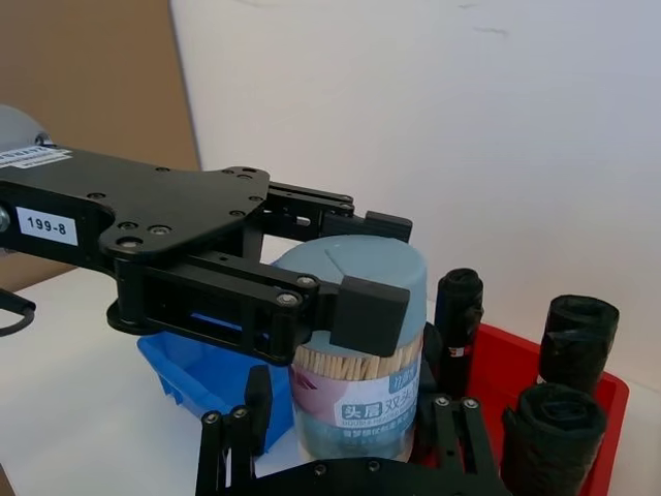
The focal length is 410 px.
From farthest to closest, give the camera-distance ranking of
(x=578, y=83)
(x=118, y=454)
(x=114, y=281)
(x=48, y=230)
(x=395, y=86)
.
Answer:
(x=114, y=281) → (x=395, y=86) → (x=118, y=454) → (x=578, y=83) → (x=48, y=230)

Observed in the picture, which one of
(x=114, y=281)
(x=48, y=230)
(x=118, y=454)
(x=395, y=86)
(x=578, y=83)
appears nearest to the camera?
(x=48, y=230)

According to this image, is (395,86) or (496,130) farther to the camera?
(395,86)

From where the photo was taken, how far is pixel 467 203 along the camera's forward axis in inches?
19.72

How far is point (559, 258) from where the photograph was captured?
17.86 inches

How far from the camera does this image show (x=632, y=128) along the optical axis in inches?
14.38

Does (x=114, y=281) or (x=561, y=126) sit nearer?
(x=561, y=126)

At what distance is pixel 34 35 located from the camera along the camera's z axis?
1.942 ft

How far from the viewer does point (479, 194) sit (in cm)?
48.6

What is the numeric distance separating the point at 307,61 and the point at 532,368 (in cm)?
48.3

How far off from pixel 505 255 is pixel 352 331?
0.43 metres

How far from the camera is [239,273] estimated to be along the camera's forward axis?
0.11 metres

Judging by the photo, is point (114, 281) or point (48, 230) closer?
point (48, 230)

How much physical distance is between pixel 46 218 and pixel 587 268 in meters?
0.48

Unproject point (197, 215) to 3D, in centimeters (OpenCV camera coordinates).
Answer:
(-4.0, -1.0, 12.5)

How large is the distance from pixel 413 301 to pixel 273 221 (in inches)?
3.02

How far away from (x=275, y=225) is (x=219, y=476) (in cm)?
9.4

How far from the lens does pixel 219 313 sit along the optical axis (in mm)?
105

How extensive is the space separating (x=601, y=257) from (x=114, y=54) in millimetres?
768

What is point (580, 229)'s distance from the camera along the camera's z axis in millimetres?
427

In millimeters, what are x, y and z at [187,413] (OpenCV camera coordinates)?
(-154, 180, 440)

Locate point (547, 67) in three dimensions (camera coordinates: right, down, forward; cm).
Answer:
(21.2, -17.5, 39.0)

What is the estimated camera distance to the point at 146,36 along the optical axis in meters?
0.70
